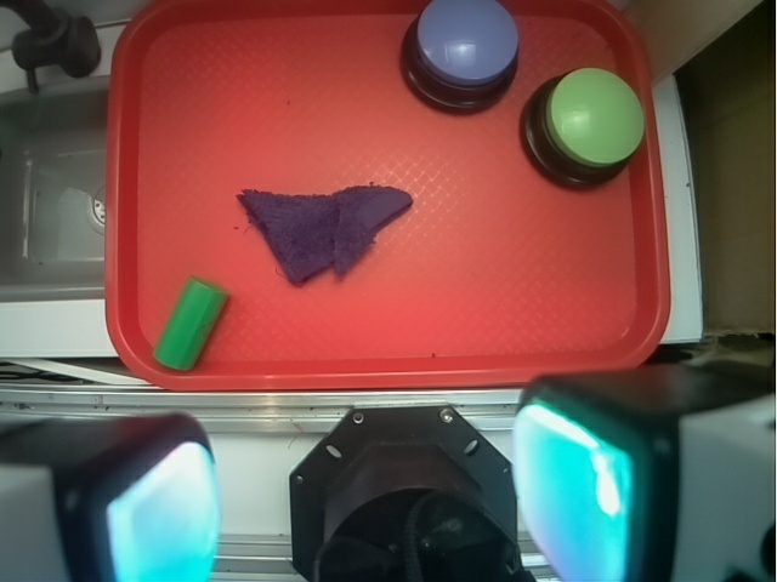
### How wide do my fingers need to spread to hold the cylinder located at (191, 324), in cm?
It measures about 2.8 centimeters.

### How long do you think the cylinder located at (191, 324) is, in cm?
Somewhere around 6.3 centimeters.

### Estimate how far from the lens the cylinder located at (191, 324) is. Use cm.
Around 26.8 centimeters.

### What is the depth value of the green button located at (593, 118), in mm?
Its depth is about 266 millimeters.

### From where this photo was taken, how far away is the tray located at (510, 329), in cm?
The camera is 29.2 centimeters from the tray located at (510, 329).

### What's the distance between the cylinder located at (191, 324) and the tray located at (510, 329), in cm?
Somewhere around 22.5 centimeters.

